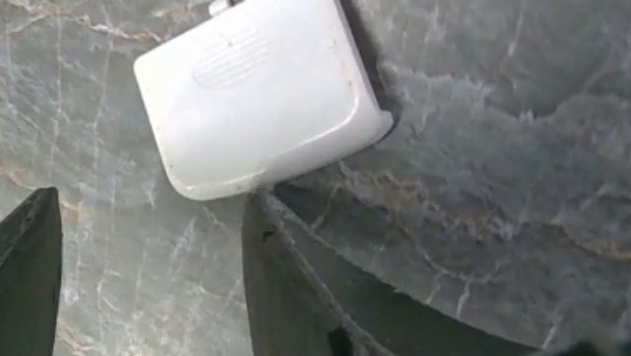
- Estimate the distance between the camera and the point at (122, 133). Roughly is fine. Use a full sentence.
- Along the camera's viewing axis, the point at (122, 133) is 17cm out.
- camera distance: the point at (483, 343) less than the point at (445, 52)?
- Yes
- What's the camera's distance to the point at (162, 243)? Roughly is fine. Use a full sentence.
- Relative to the camera, the point at (162, 243) sits at a depth of 17cm.
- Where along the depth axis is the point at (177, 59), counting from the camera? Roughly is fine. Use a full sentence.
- The distance between the lens and the point at (177, 59) is 15cm.
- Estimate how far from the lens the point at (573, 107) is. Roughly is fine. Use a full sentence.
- The z-distance from the camera to the point at (573, 107) is 13cm.
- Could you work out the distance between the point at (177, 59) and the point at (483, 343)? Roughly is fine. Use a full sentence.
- The vector from the point at (177, 59) to the point at (483, 343) has a length of 9cm.
